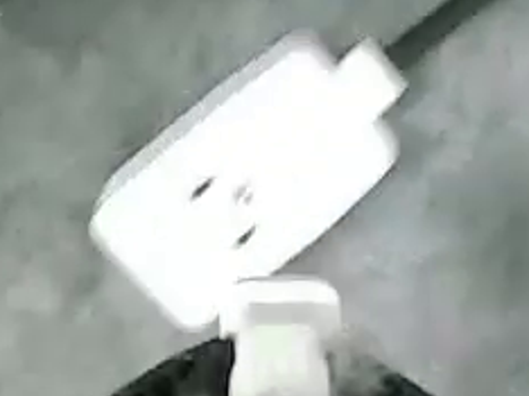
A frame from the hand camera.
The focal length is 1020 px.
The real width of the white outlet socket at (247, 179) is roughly 1.4 inches.
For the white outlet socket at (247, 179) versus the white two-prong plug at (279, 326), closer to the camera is the white two-prong plug.
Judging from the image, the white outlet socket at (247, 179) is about 2.6 inches long.
